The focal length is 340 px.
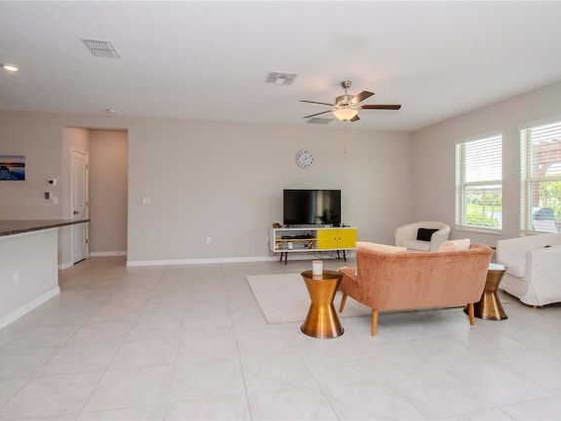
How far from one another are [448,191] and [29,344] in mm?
6538

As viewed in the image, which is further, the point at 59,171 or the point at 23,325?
the point at 59,171

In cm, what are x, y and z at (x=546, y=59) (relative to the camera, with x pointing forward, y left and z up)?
(366, -293, 166)

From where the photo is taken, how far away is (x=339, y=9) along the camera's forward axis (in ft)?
8.93

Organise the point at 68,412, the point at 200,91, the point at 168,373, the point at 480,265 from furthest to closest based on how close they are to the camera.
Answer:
1. the point at 200,91
2. the point at 480,265
3. the point at 168,373
4. the point at 68,412

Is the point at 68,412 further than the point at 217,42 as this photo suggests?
No

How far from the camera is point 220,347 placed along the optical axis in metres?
2.80

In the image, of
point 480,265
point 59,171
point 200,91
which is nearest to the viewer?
point 480,265

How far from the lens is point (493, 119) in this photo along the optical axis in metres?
5.31

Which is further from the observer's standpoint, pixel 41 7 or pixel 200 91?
pixel 200 91

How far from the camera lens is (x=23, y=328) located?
10.6ft

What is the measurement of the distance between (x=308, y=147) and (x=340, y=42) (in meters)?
3.74

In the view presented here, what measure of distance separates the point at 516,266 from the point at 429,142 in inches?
147

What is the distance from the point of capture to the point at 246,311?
3703mm

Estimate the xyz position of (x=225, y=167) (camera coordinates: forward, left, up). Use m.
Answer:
(6.64, 1.07, 0.84)

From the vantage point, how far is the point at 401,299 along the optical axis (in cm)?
294

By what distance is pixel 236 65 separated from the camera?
3.88m

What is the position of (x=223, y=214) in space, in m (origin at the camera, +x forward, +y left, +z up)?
(6.64, 1.11, -0.09)

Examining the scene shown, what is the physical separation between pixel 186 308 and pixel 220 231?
2.89 m

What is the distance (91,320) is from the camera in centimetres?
345

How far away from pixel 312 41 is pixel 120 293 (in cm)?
382

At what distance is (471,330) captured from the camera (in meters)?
3.12

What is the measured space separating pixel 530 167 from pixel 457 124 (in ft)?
5.59
